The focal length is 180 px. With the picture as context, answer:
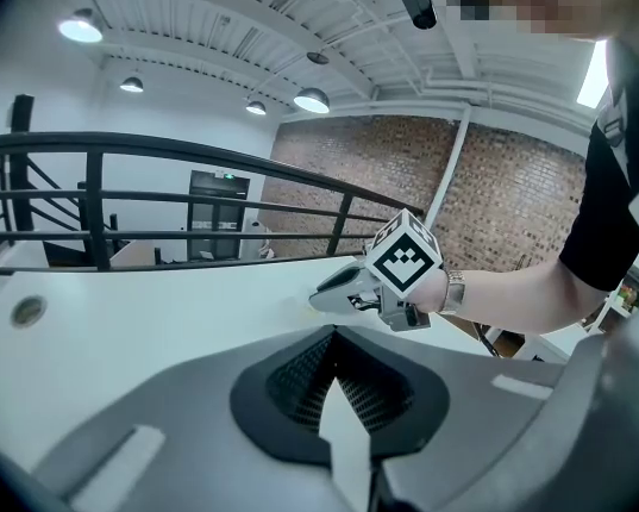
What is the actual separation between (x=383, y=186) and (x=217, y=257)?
21.313 ft

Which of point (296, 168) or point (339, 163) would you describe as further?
point (339, 163)

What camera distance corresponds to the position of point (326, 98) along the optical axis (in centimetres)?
191.7

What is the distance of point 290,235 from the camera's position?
117.7 centimetres

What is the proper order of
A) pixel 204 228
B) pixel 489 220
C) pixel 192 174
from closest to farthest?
pixel 489 220 → pixel 192 174 → pixel 204 228

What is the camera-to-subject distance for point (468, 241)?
1.88 m

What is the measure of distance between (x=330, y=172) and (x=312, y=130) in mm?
1515

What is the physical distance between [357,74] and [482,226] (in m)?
3.15

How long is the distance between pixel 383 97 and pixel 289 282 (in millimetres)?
3915

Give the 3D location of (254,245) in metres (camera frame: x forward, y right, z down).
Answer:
(6.077, -2.255, -0.331)

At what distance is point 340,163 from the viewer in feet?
11.29

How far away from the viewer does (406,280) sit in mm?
190

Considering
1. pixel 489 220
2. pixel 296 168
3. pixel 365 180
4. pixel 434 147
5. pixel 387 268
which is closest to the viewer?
pixel 387 268

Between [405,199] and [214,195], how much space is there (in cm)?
566.2

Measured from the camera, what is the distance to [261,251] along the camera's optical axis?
560.0 centimetres

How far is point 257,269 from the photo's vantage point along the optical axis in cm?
38.7

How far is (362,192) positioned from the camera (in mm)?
1339

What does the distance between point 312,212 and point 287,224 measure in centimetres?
397.0

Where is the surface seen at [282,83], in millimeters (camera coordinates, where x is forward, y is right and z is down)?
(3212, -986, -4054)

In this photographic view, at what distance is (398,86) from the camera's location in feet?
7.28

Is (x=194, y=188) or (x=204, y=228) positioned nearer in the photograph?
(x=194, y=188)

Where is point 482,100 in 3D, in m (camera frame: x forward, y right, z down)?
(1.289, 2.090, -2.013)

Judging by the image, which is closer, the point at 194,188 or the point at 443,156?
the point at 443,156
